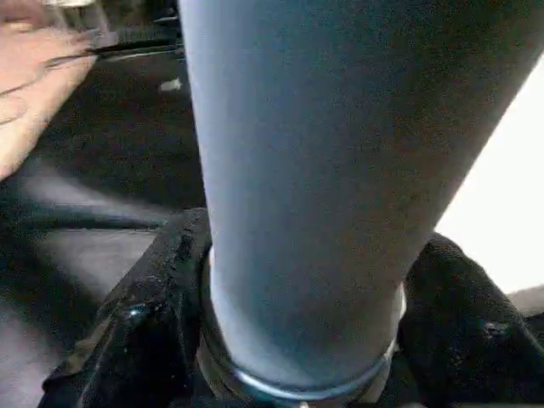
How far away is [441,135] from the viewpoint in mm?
43

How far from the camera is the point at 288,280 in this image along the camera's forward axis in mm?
62

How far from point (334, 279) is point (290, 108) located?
33 millimetres

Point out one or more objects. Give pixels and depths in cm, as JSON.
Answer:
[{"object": "leg", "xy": [315, 170], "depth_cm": 4.6}]

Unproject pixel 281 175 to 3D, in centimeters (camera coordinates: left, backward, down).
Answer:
(-0.1, -4.8, -0.4)

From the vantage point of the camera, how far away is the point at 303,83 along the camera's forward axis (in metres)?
0.04

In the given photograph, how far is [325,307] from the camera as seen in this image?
66mm

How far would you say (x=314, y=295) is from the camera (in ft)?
0.21

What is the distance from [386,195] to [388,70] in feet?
0.06

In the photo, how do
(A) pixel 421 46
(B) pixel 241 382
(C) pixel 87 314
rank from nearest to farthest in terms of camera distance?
(A) pixel 421 46 → (B) pixel 241 382 → (C) pixel 87 314

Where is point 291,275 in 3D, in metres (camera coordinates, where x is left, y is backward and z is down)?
(-0.004, -0.061, 0.013)

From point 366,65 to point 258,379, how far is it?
0.245ft

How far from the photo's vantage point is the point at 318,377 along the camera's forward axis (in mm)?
80

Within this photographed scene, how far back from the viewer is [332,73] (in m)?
0.04

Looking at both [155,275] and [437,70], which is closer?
[437,70]

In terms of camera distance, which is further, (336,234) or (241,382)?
(241,382)

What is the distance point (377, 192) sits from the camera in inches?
1.90
